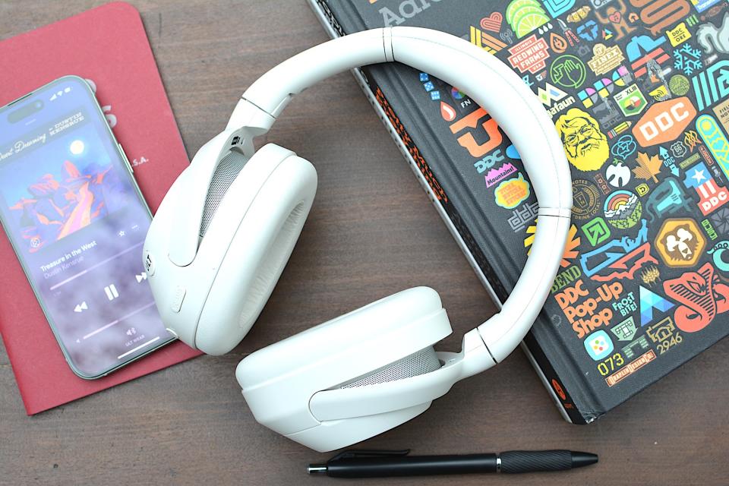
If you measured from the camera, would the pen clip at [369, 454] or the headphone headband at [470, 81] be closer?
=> the headphone headband
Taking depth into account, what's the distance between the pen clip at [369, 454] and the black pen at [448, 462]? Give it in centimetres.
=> 4.3 centimetres
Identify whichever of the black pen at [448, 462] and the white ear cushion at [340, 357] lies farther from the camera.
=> the black pen
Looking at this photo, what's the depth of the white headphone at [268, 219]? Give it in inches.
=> 14.2 inches
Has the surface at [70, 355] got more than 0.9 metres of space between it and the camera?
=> no
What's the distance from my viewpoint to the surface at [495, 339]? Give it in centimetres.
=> 37.3 centimetres
